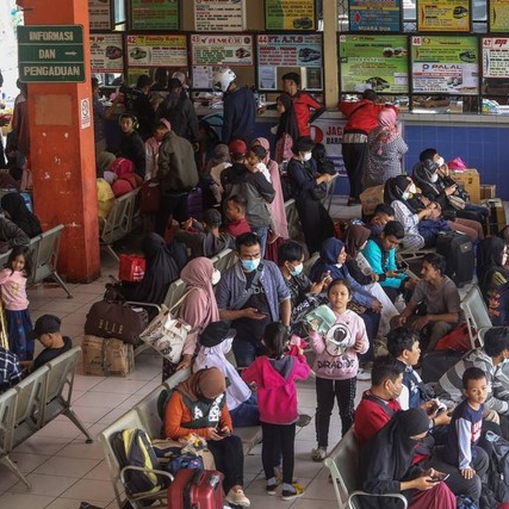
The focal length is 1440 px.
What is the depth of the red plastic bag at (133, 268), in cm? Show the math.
Opposite edges: (132, 253), (132, 282)
Physical size ~ 27.5 cm
Apparent size = 282 - 253 = 29 px
Distance = focal length * physical size / apparent size = 1440 * 27.5 / 29 = 1365.5 cm
